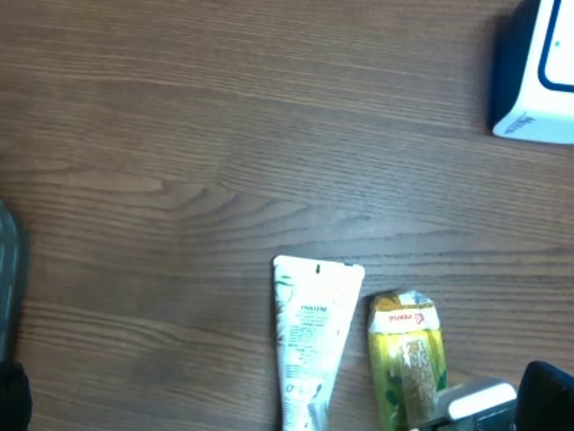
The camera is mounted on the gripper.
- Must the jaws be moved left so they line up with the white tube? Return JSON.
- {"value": false}
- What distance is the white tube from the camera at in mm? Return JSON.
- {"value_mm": 393}
